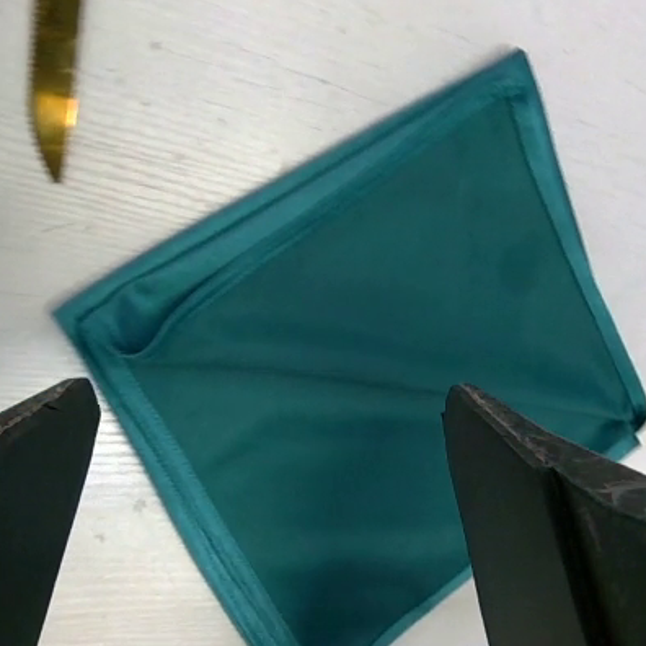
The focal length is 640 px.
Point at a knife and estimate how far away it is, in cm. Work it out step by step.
Pixel: (57, 90)
Opposite edges: (34, 52), (76, 54)
Apparent span = sqrt((76 - 34)**2 + (54 - 52)**2) = 42 px
True span ~ 1.4 cm
Distance from the camera = focal length * true span / apparent span = 640 * 1.4 / 42 = 21.3 cm
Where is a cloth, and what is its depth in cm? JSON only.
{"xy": [274, 356], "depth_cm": 27.9}
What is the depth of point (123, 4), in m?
0.229
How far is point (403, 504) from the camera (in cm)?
32.4
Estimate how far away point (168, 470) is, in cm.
26.5
